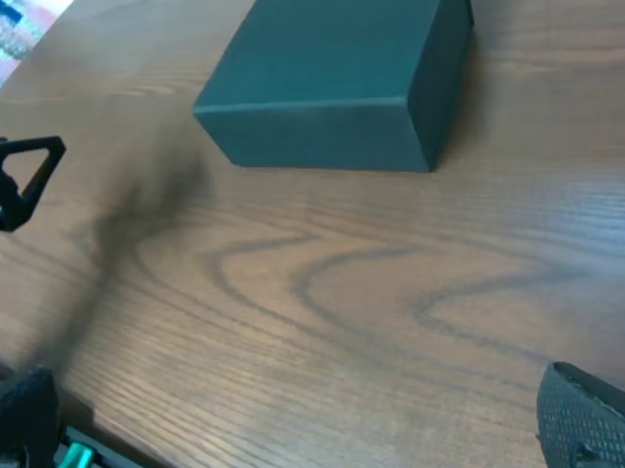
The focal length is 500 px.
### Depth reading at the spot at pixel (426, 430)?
11.9 inches.

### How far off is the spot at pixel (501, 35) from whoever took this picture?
17.8 inches.

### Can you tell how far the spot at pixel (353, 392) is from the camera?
13.1 inches.

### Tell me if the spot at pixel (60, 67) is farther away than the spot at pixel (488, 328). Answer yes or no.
Yes.

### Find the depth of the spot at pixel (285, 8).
18.3 inches.

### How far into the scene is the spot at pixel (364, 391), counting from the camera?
13.0 inches.

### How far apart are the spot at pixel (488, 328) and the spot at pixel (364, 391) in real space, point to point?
3.5 inches.

